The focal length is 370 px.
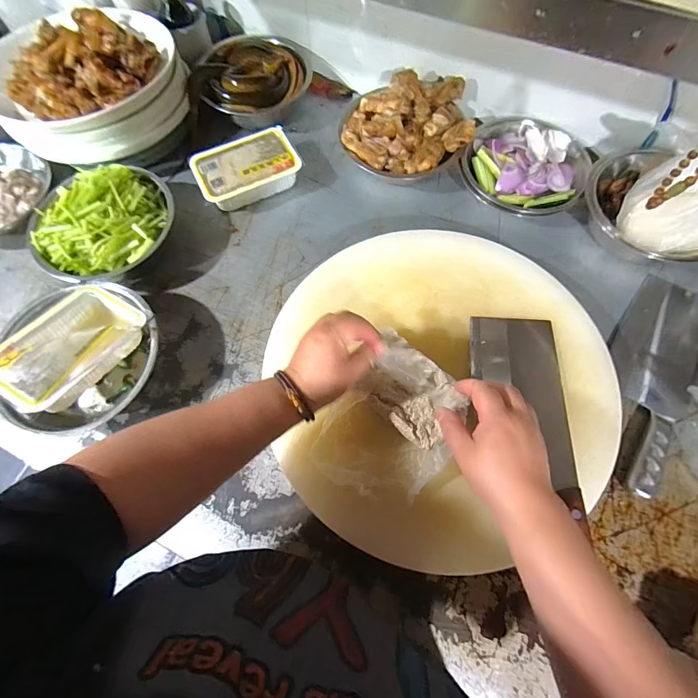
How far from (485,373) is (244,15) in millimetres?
751

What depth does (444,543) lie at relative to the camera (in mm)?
391

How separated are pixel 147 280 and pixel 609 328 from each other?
671mm

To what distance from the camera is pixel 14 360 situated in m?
0.41

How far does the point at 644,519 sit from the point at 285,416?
0.44 meters

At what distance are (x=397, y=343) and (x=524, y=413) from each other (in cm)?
14.9

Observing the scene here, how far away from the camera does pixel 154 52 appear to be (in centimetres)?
58.5

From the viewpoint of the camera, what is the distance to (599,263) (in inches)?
22.43

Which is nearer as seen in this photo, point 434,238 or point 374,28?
point 434,238

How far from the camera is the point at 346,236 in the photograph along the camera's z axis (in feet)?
1.93

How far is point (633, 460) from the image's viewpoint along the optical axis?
18.07 inches

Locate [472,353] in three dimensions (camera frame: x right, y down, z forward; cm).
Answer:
(15.3, 0.5, 46.5)

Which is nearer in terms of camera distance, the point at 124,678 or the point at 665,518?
the point at 124,678

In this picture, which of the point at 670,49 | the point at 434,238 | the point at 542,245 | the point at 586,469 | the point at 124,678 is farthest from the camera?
the point at 542,245

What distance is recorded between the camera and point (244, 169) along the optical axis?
0.58 metres

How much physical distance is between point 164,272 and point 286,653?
1.691 ft

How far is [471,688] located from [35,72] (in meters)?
0.95

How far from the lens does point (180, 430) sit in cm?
28.0

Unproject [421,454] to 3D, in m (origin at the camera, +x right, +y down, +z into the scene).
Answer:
(0.080, 0.117, 0.417)

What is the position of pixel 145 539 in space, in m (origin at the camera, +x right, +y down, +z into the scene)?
(-0.152, 0.143, 0.278)

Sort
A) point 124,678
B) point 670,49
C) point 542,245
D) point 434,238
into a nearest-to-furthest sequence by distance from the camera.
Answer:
point 124,678 < point 670,49 < point 434,238 < point 542,245

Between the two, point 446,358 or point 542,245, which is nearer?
point 446,358

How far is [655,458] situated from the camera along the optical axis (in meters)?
0.44
